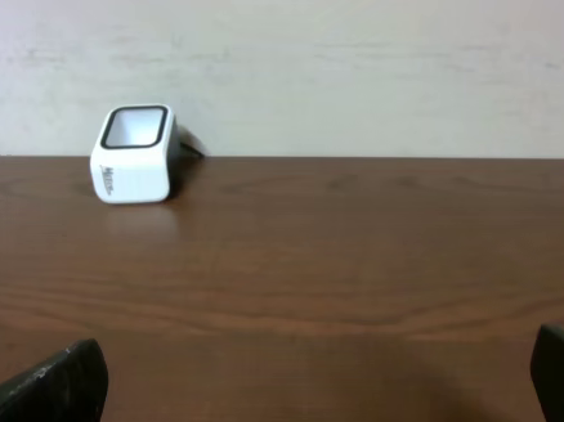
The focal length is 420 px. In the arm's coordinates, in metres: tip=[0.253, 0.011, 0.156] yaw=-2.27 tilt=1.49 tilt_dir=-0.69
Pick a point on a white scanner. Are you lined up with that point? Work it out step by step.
White scanner: pixel (134, 153)
Where the gripper would land, going straight down: below the picture
Error right in the picture ≈ -0.203 m
Error up in the picture ≈ 0.373 m
Picture right, in the arm's axes = (cos(yaw), sin(yaw)) = (cos(-2.27), sin(-2.27)) = (-0.644, -0.765)
Picture up, in the arm's axes = (-sin(yaw), cos(yaw)) = (0.765, -0.644)
Move = error right × picture right + error up × picture up = -0.203 × (-0.644, -0.765) + 0.373 × (0.765, -0.644) = (0.416, -0.085) m
Goal = tip + move = (0.253, 0.011) + (0.416, -0.085) = (0.669, -0.074) m
Distance to move = √(0.416² + (-0.085)²) = 0.425 m
Lined up (within 0.02 m)? 0.425 ≥ 0.02, so no
